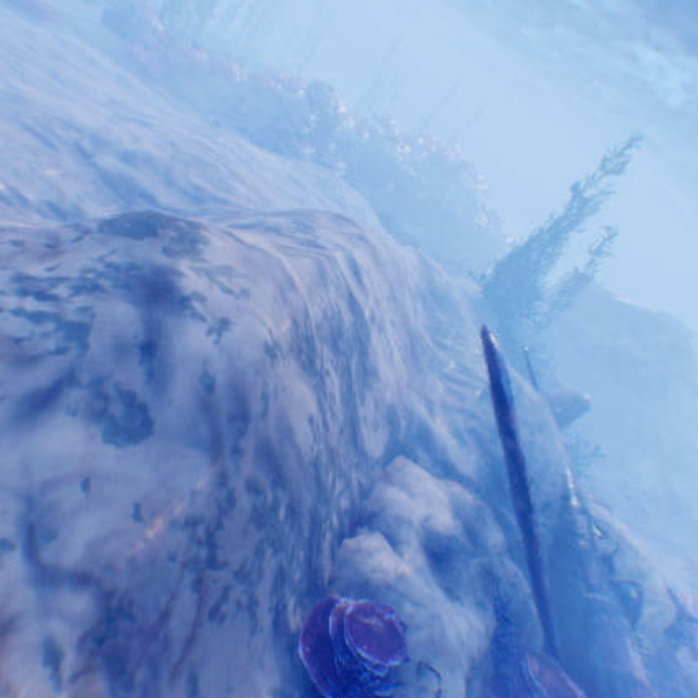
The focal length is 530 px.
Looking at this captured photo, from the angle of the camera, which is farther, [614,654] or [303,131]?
[303,131]

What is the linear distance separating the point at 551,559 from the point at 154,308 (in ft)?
32.2

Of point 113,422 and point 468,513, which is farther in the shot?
point 468,513

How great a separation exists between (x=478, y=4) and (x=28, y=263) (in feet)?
130

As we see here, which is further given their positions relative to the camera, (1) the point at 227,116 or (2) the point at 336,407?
(1) the point at 227,116

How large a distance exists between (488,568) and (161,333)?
6.85 metres

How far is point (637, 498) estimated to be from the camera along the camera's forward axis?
21.8 meters

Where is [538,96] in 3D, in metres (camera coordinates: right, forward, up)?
(19.75, 53.92, 26.58)

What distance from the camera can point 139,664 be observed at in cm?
432

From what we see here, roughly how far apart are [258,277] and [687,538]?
73.3ft

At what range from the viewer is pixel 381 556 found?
7431mm

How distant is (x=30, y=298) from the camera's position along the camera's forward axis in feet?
14.1

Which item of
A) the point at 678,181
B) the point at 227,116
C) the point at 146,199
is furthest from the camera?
the point at 678,181

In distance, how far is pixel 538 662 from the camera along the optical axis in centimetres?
840

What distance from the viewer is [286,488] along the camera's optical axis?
566 cm

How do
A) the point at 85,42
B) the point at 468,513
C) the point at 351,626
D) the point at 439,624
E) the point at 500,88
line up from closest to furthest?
the point at 351,626 < the point at 439,624 < the point at 468,513 < the point at 85,42 < the point at 500,88

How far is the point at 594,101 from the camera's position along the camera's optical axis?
38.1 meters

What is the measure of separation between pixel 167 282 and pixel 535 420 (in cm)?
977

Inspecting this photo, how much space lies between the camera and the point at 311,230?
9.37 m

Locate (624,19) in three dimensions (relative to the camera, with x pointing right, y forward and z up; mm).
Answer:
(11083, 20605, 13371)

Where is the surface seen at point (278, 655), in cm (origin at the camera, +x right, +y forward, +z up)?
(-76, 588, -319)

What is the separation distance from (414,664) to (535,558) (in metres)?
2.49

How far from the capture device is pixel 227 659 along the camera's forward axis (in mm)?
5081
